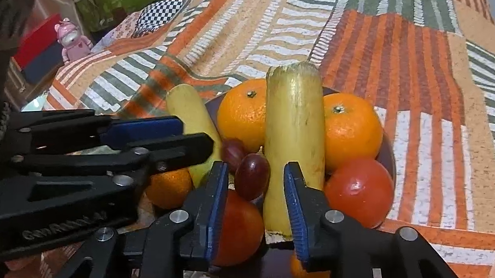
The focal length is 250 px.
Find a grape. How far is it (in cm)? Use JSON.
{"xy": [252, 174], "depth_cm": 13.3}
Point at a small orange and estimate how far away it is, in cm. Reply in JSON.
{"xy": [353, 125], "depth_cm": 15.6}
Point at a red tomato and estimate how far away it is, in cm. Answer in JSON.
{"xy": [360, 188], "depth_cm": 12.2}
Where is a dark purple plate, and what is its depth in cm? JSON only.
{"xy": [268, 268], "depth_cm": 13.2}
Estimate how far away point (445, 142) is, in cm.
17.0
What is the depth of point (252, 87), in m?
0.192
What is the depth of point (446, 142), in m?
0.170
